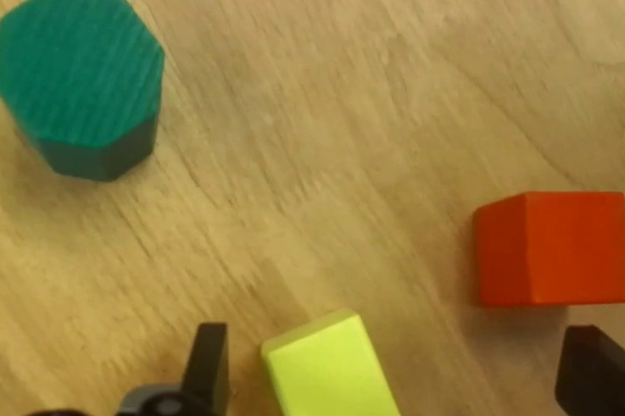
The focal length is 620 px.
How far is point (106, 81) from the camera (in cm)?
14.2
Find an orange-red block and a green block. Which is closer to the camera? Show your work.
Orange-red block: pixel (557, 249), depth ≈ 17.4 cm
Green block: pixel (79, 75), depth ≈ 14.1 cm
Depths: 14.1 < 17.4
Answer: green block
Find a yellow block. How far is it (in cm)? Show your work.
Pixel: (337, 393)
Endpoints: (281, 412), (382, 370)
Size in the image = √((382 − 281)² + (412 − 370)²) = 109 px
True size ≈ 2.8 cm
Distance = focal length × true size / size in the image = 620 × 2.8 / 109 = 15.9 cm
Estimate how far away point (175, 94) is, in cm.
18.4
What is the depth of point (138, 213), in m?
0.180
